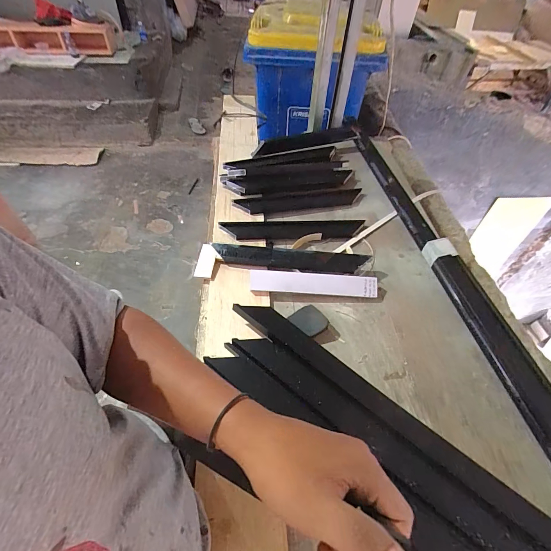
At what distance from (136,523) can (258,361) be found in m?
0.31

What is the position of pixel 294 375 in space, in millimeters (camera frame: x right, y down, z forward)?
(33, 172, 524)

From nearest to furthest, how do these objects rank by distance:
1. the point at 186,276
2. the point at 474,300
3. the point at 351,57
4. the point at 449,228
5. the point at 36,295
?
the point at 36,295, the point at 474,300, the point at 351,57, the point at 449,228, the point at 186,276

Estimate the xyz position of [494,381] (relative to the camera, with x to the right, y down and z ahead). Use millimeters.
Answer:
(399, 193, 554)

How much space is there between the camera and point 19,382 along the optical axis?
165 millimetres

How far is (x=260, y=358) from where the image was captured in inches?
21.26

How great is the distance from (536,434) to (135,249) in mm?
1876

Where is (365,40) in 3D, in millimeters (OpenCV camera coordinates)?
(391, -1024, 1327)

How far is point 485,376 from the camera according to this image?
1.834 feet

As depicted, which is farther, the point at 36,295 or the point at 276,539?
the point at 276,539

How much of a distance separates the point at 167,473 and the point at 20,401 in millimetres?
229

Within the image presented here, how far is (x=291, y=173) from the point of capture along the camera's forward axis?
2.981 ft

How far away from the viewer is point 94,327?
0.28m

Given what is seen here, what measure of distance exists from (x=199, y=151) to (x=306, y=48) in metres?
1.58

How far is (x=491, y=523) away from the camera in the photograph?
1.322 ft

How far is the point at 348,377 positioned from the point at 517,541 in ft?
0.93

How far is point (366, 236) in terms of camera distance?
80.2 centimetres

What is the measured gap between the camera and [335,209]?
867 mm

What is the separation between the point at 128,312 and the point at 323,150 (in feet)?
2.95

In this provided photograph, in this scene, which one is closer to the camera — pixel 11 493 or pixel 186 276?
pixel 11 493

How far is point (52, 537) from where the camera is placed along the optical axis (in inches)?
6.14

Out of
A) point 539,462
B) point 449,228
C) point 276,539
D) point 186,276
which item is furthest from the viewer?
point 186,276

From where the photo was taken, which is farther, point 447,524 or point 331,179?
point 331,179
